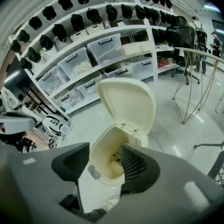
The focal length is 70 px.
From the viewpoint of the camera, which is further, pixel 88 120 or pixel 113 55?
pixel 88 120

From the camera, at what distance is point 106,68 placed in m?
1.13

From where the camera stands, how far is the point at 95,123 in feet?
3.11

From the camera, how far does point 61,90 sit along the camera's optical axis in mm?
822

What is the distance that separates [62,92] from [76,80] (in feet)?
1.20

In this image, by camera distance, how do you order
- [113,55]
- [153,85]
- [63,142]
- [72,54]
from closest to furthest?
[72,54] < [113,55] < [63,142] < [153,85]

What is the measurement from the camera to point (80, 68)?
0.73 metres

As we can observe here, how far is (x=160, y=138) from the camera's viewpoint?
1.829 ft

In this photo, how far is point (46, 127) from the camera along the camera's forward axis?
732 millimetres

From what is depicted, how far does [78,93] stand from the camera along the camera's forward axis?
1.03 metres

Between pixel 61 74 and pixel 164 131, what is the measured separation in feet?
4.86

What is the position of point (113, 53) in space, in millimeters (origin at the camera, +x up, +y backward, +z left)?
(750, -680, -40)

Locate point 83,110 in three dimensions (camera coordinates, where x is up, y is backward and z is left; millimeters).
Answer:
(31, -1252, 590)

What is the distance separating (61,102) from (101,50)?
103.5cm

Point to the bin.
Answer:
(108, 144)

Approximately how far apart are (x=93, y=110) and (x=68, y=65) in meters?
0.81

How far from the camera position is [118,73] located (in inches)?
32.31

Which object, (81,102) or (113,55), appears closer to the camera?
(113,55)
